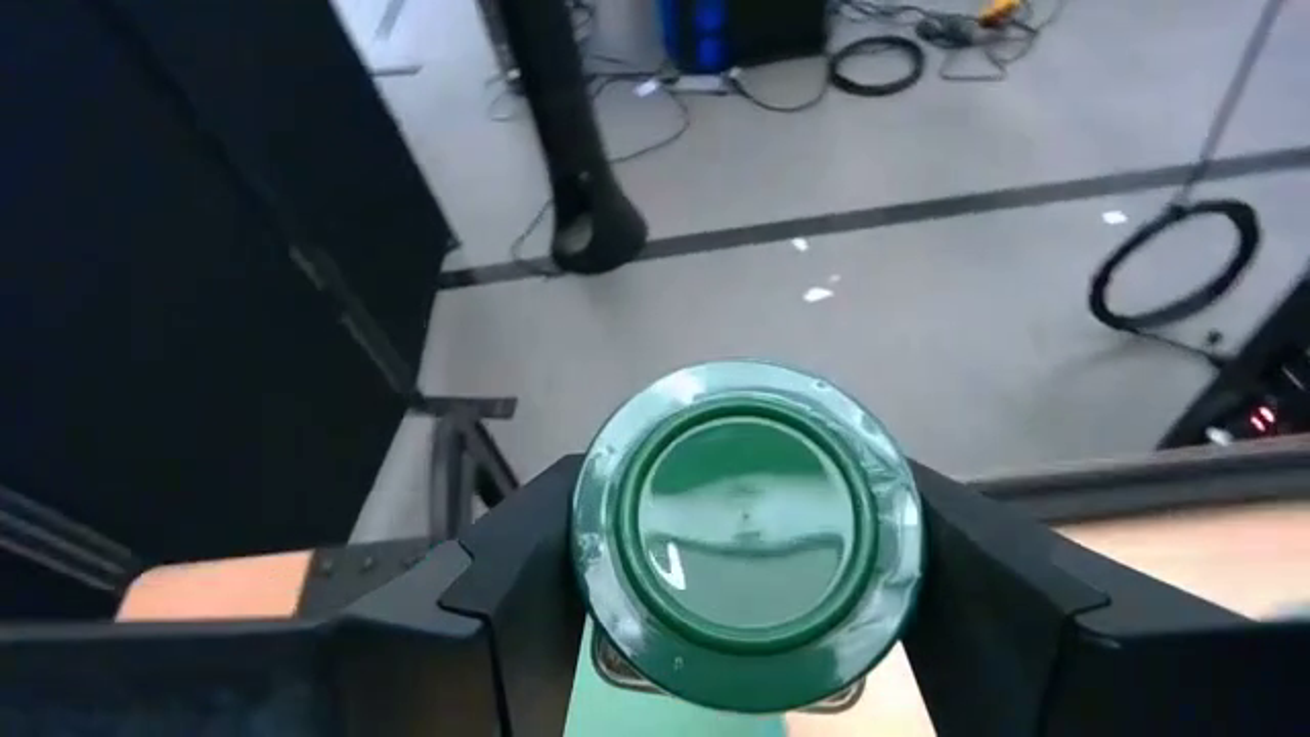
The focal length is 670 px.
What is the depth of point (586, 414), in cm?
140.0
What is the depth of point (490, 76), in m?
2.320
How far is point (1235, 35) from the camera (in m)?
1.878
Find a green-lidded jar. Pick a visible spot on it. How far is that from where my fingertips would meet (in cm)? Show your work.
Where the fingertips would meet: at (721, 490), depth ~ 11.0 cm
Green-lidded jar: at (748, 514), depth ~ 7.7 cm
Forward = object depth - fingertip depth = 7.7 - 11.0 = -3.3 cm
Right of the fingertips ~ 0.0 cm
Down from the fingertips ~ -0.3 cm
Distance = sqrt(forward**2 + right**2 + down**2) = sqrt((-3.3)**2 + 0.0**2 + (-0.3)**2) = 3.3 cm
